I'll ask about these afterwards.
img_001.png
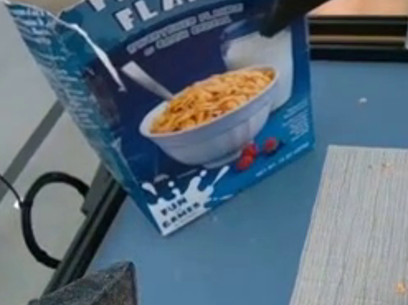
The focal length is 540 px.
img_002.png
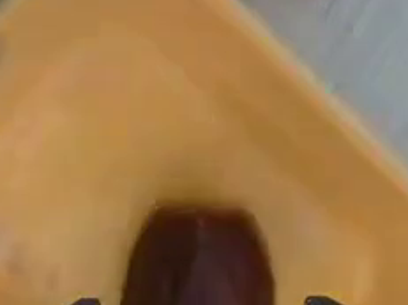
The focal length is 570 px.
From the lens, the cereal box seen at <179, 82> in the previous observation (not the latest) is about 18.2 in away.
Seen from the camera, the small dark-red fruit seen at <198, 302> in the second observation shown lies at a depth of 7.6 in.
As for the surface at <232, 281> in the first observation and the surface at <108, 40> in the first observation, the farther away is the surface at <232, 281> in the first observation.
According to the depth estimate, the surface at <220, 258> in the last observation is 7.7 in from the camera.
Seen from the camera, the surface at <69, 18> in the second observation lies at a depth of 8.5 in.
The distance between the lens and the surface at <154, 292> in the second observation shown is 7.9 in.
